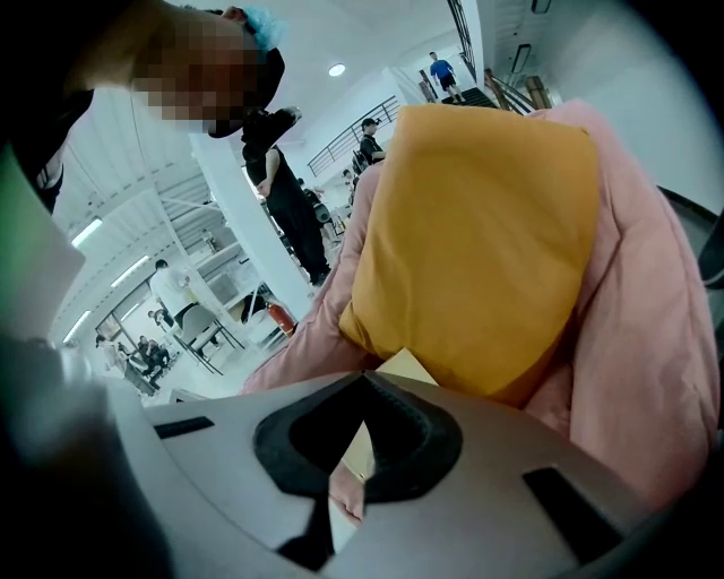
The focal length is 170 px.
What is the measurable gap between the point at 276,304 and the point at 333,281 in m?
1.141

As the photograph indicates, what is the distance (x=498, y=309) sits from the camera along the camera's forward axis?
17.8 cm

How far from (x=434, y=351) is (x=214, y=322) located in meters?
2.411

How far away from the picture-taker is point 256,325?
69.36 inches

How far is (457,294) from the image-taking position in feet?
0.648

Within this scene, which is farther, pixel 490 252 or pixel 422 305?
pixel 422 305

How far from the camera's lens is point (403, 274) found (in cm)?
22.8

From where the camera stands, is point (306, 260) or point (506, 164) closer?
point (506, 164)

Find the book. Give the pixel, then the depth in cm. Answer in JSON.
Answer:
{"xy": [402, 366], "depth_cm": 23.5}

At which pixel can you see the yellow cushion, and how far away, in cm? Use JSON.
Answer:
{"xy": [474, 238], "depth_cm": 18.1}

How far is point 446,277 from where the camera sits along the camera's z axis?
20.1cm

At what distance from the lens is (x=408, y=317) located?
0.757 feet

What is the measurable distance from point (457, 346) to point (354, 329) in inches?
6.65

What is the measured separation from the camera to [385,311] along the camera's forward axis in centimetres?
24.8

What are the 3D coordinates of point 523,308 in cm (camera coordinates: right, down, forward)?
(19.2, 2.5, 16.5)

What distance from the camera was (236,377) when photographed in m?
1.394

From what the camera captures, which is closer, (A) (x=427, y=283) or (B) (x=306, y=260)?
(A) (x=427, y=283)

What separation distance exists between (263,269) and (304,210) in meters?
0.616

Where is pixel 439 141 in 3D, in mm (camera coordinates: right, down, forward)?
(102, -203, 184)
